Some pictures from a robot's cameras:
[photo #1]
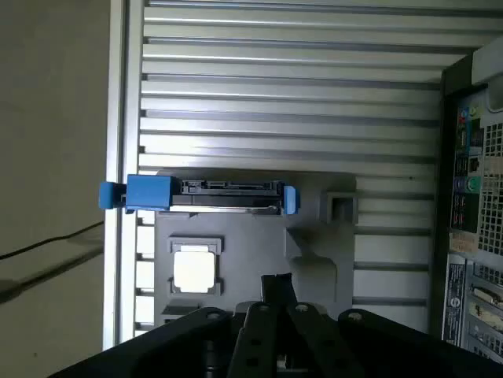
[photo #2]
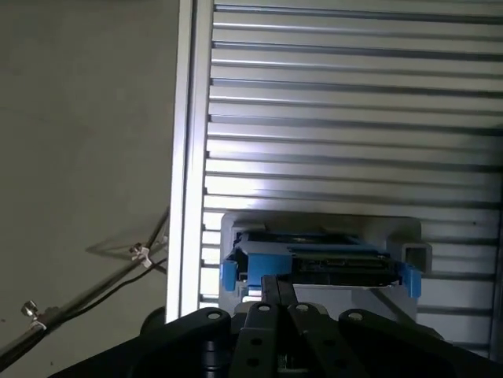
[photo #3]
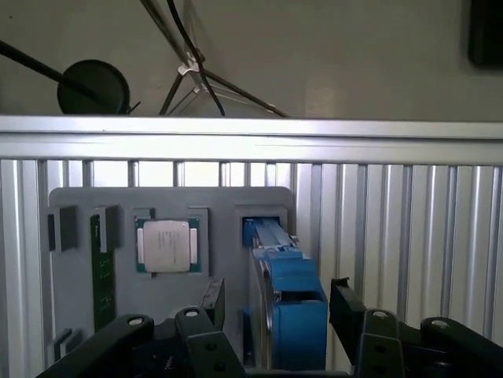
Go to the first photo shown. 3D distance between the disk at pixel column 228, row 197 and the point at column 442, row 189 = 27 cm
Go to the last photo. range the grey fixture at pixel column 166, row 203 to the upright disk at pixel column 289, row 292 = 17 cm
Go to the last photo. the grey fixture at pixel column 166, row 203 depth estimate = 26 cm
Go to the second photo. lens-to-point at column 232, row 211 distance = 35 cm
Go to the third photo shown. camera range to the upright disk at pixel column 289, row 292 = 12 cm
